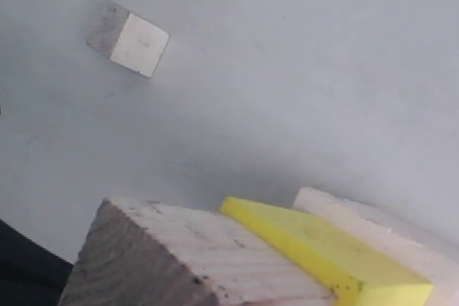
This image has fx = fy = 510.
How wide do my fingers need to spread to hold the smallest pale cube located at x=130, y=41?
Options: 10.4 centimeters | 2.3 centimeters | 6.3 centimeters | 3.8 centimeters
3.8 centimeters
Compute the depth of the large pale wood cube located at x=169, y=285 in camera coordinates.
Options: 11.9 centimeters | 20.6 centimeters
11.9 centimeters
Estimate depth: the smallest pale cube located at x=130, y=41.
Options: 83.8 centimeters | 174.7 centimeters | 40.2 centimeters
40.2 centimeters
